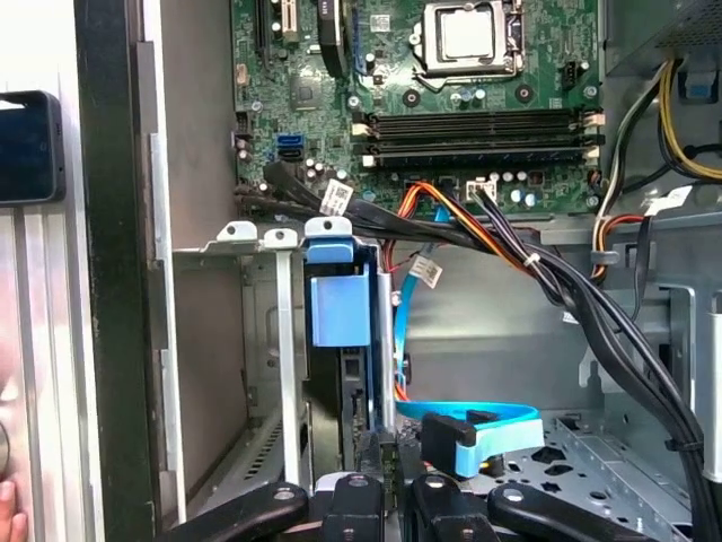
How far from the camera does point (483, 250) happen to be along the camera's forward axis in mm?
253

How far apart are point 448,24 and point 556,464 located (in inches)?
11.20

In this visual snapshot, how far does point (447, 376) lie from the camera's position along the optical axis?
323 millimetres

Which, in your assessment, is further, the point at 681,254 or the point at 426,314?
the point at 426,314

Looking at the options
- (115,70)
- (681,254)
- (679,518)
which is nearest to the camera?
(115,70)

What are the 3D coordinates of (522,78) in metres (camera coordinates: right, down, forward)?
(0.108, -0.131, 0.295)

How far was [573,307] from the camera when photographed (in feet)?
0.772

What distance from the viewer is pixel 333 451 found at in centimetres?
17.3

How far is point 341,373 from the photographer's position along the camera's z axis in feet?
0.565

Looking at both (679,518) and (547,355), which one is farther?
(547,355)

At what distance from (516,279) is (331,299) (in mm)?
195

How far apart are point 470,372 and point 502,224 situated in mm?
122

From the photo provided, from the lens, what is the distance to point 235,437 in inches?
10.69

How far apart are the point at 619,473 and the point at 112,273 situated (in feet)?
0.894

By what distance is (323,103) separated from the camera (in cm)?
30.1

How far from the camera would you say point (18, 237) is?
33.1cm

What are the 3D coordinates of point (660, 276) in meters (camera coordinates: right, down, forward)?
(0.161, 0.000, 0.237)

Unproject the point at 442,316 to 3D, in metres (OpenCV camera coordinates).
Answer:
(0.059, 0.029, 0.322)

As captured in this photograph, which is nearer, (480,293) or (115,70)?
(115,70)

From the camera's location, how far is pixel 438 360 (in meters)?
0.323

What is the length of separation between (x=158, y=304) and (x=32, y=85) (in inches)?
11.07

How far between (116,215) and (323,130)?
179mm

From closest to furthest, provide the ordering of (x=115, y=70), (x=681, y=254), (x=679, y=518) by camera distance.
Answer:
(x=115, y=70) < (x=679, y=518) < (x=681, y=254)
